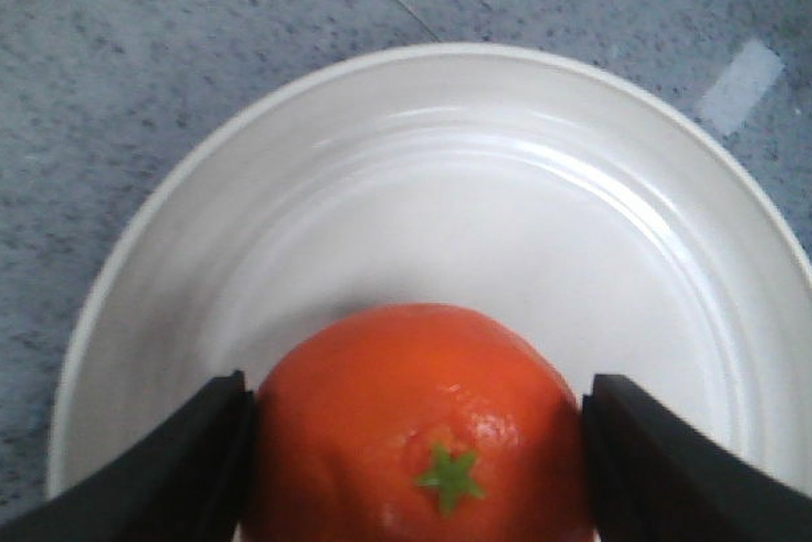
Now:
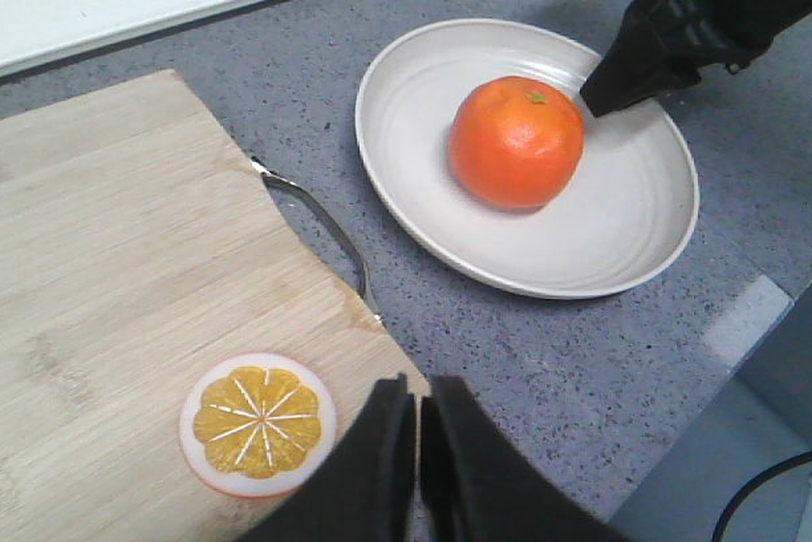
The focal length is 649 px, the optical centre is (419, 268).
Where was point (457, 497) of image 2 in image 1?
on the gripper
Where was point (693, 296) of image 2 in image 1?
out of view
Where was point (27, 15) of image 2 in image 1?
out of view
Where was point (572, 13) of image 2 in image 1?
out of view
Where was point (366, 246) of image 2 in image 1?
out of view
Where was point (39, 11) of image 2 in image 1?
out of view
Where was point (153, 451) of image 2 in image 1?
out of view
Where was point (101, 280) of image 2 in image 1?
out of view
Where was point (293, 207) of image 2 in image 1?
out of view
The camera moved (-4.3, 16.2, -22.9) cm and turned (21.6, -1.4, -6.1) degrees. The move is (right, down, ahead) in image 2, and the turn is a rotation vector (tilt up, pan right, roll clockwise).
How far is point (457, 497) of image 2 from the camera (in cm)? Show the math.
Match in image 1: it moves with the camera, so can't triangulate
Depth ≈ 8.3 cm
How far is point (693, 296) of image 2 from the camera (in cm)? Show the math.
Match in image 1: out of view, so can't triangulate
Depth ≈ 36.5 cm
